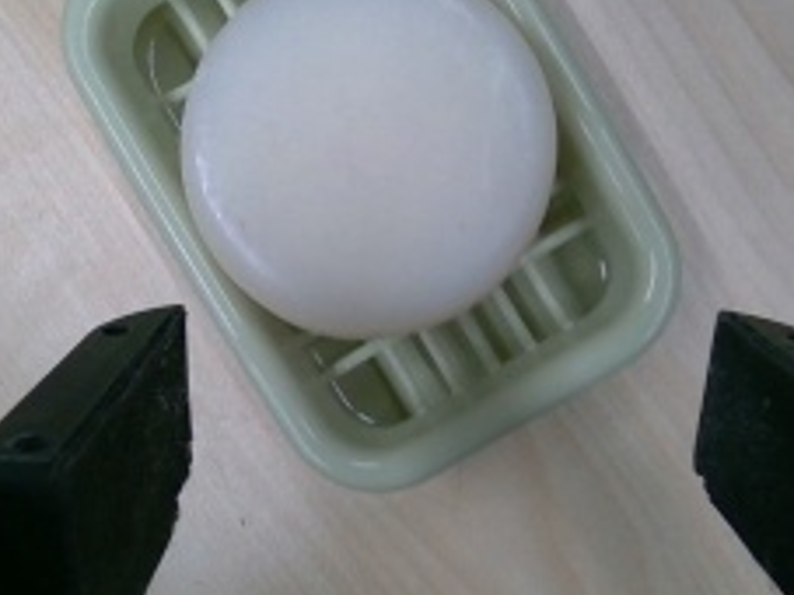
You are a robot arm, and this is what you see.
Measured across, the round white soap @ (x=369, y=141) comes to 64mm.
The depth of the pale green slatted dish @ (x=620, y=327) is 147mm.
